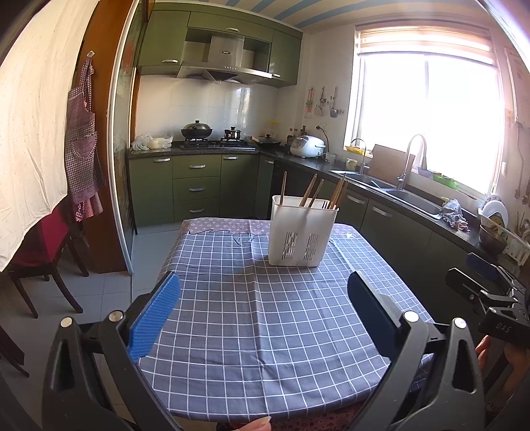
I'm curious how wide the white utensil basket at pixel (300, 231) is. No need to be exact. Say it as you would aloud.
Fourteen centimetres.
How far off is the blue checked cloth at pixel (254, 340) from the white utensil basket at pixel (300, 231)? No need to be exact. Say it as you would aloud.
Twenty-five centimetres.
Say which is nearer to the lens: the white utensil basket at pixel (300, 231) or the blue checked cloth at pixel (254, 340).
The blue checked cloth.
